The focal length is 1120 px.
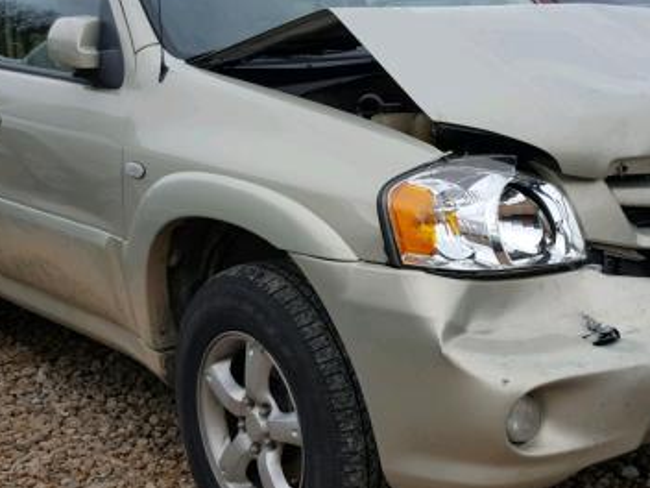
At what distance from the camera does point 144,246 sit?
3022 mm

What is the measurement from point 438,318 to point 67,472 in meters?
1.75

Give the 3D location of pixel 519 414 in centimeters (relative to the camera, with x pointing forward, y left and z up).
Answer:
(228, -40, -35)

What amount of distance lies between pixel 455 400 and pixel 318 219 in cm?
51

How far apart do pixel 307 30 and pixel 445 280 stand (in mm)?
849

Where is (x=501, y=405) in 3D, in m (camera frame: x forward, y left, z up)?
(2.23, -0.35, -0.32)

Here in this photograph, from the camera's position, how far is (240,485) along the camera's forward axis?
293cm

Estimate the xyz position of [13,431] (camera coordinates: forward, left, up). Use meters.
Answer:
(3.90, 1.06, -0.64)

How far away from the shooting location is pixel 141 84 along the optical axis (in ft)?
10.1

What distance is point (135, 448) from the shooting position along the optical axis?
368 cm

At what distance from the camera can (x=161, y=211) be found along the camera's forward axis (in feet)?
9.55

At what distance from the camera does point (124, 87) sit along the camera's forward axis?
312cm

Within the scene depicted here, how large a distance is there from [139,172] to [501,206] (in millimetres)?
1087

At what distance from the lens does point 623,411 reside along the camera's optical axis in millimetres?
2291

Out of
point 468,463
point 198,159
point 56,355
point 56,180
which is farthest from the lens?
point 56,355

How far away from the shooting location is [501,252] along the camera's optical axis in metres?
2.33

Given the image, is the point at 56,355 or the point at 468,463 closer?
the point at 468,463

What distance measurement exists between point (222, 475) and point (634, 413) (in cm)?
113

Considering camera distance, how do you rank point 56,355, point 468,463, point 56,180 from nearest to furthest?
point 468,463
point 56,180
point 56,355

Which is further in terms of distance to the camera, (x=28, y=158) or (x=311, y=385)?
(x=28, y=158)

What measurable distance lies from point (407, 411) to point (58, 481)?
157cm

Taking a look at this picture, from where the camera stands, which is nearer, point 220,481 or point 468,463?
point 468,463

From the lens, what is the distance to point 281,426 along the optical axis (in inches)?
106
